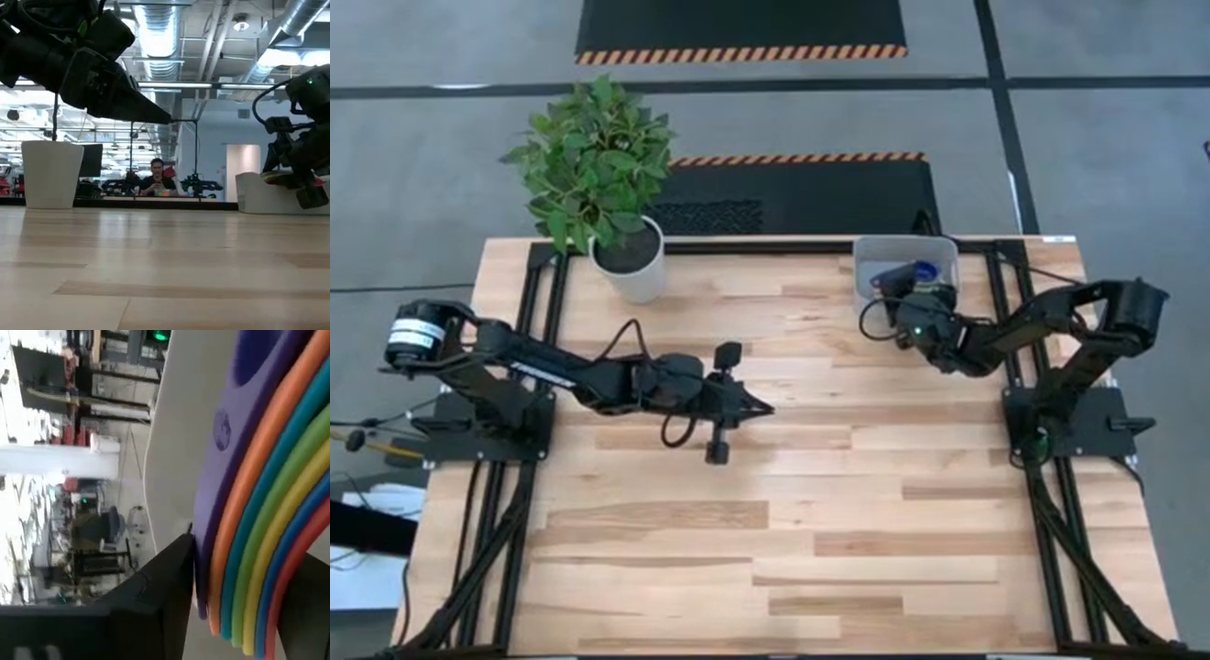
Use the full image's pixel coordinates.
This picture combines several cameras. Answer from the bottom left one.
**Estimate how far from the lens the nested measuring cups @ <307, 476> is. Answer in inches.**
2.5 inches

**The gripper needs to line up with the nested measuring cups @ <307, 476>; what side-to-side move does that take, in inches?**
right by 0.5 inches

**Measure how far the nested measuring cups @ <307, 476> sits above or below the gripper's centerline in the wrist view. Answer in inches.**
up by 1.5 inches

